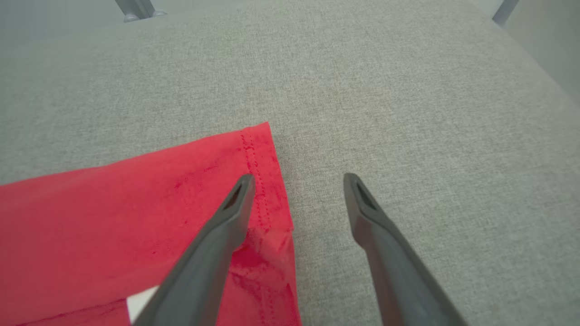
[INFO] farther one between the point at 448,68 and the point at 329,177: The point at 448,68.
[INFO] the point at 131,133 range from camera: 16.4 centimeters.
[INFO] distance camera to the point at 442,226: 13.0 centimeters.
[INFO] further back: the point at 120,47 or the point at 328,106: The point at 120,47.
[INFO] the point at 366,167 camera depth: 14.8 centimeters.
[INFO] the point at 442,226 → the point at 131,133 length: 21.8 centimeters.
